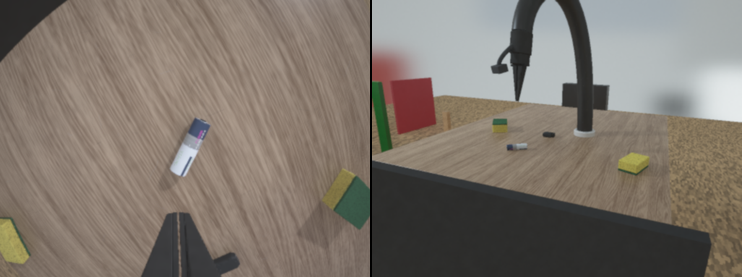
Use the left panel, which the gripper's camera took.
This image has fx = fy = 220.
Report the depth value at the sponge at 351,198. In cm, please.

24 centimeters

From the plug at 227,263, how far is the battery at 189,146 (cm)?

19 centimeters

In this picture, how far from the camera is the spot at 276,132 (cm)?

27 centimeters

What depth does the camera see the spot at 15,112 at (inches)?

10 inches

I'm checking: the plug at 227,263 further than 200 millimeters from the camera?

yes

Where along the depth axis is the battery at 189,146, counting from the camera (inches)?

10 inches

